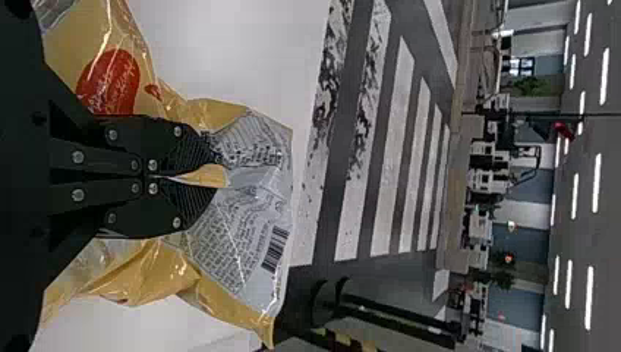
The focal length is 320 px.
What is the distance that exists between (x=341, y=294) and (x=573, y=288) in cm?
816.6

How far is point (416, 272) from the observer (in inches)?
184.53

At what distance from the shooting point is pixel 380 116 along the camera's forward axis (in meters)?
2.95

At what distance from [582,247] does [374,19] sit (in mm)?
7994

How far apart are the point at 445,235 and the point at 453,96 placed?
106.15 inches

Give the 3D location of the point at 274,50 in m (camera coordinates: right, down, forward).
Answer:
(-0.064, -0.194, 0.497)

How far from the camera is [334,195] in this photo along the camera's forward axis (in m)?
2.31

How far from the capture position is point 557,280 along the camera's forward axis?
9.69 m

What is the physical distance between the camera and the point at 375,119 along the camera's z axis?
286.2 centimetres

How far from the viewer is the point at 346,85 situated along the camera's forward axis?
232.8 cm

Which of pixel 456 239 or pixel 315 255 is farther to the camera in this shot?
pixel 456 239

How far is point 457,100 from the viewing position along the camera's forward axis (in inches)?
239.07

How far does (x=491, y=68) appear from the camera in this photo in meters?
9.14

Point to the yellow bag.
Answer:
[242, 220]

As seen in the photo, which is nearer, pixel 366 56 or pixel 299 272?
pixel 299 272

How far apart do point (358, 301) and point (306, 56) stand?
2.31 meters

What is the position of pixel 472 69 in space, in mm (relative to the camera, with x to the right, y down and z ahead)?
(3520, -2356, 7099)

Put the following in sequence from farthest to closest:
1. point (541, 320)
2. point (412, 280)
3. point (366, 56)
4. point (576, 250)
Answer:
1. point (541, 320)
2. point (576, 250)
3. point (412, 280)
4. point (366, 56)
